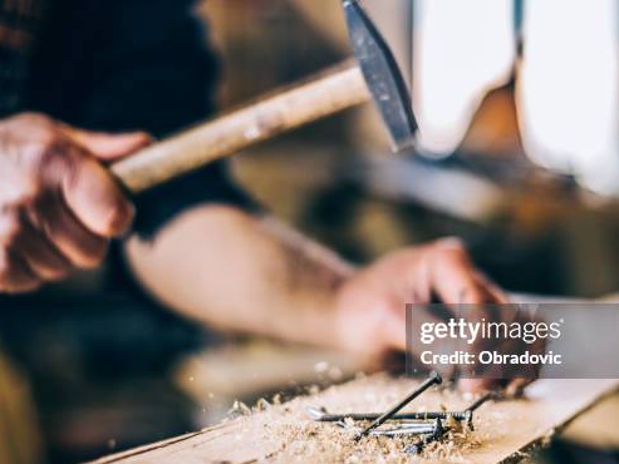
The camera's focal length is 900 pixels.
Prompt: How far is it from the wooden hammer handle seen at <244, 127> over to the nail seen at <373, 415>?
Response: approximately 193 millimeters

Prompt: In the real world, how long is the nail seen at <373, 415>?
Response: approximately 85 millimeters

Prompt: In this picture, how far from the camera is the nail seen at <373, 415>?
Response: approximately 477 millimeters

